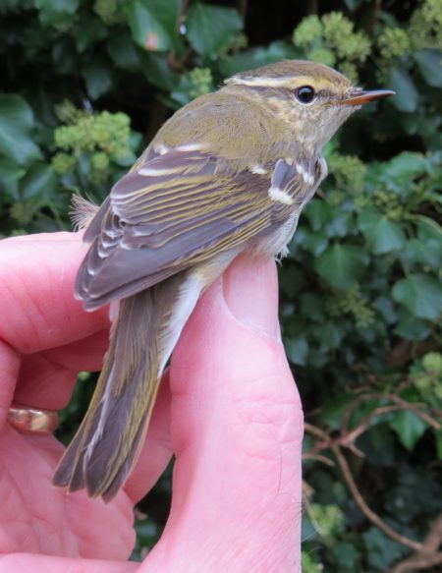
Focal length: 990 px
- Need depth of the gold ring at (32, 420) from the camera. Report lengths in centimetres. Round it. Reply in plain English.
- Looks like 21 centimeters.
- Along the viewing direction, how far away is the small bird at (193, 237)? Report lengths in centimetres. Round it. Reply in plain English.
- 19 centimeters, roughly.
- Seen from the camera, which is farther off, the spot at pixel (115, 14) or the spot at pixel (47, 269)? Reply in plain English.
- The spot at pixel (115, 14) sits farther back.
- Guess how far the spot at pixel (202, 156) is from the lens. Report lengths in centimetres. Round it. Reply in plain English.
- Its depth is about 21 centimeters.
- What's the distance to the spot at pixel (273, 459) from the camera position? Report lengths in centimetres. Round it. Reply in plain English.
- The depth is 17 centimeters.
